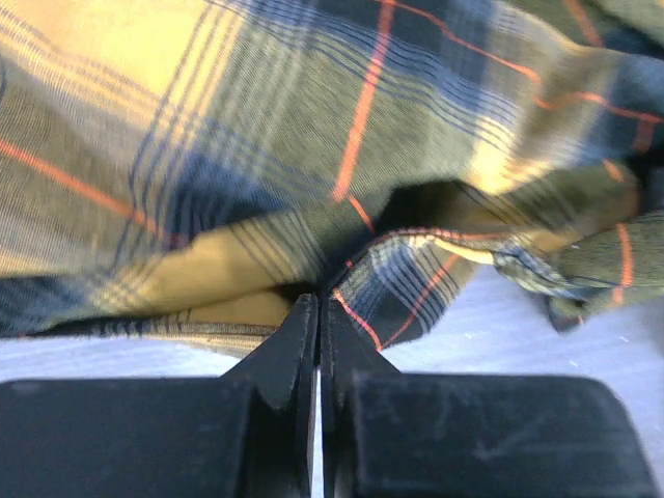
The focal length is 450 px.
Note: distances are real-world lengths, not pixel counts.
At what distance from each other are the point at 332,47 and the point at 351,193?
1.87 inches

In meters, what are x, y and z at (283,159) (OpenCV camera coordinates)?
(-0.016, -0.030, 0.149)

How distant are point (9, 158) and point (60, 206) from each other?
0.02 m

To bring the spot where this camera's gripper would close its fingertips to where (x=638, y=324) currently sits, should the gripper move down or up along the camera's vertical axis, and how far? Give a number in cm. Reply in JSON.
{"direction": "down", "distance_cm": 3.5}

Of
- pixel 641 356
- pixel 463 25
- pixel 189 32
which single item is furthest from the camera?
pixel 641 356

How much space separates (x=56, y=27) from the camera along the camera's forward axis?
0.466ft

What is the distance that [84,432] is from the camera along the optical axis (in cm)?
3.1

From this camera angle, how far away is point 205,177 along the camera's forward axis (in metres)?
0.15

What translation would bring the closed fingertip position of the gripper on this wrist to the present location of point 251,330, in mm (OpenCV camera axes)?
(-25, 11, 14)

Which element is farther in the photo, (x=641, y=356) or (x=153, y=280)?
(x=641, y=356)

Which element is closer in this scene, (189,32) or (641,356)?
(189,32)

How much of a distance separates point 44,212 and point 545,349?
296 mm

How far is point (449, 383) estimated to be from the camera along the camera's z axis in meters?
0.03

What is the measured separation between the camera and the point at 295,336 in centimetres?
10.3

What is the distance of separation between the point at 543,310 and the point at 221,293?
0.709 ft

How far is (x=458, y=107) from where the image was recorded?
6.01 inches

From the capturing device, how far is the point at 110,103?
0.15 m

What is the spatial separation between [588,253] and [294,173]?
11.2cm

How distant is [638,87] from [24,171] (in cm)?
21.7

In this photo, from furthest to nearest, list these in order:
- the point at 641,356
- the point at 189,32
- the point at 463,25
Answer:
the point at 641,356 > the point at 463,25 > the point at 189,32

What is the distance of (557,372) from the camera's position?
31.4 centimetres

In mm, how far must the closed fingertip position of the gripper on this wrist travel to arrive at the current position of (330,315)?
31

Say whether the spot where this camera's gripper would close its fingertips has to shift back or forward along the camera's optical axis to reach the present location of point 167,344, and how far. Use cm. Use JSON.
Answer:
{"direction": "forward", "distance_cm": 6.7}

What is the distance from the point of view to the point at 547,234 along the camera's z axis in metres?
0.17

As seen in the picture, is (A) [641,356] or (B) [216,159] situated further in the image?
(A) [641,356]

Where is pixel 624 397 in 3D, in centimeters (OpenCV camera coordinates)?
(22.5, 11.5, 34.6)

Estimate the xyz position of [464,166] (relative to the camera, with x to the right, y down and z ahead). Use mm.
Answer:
(46, -29, 156)
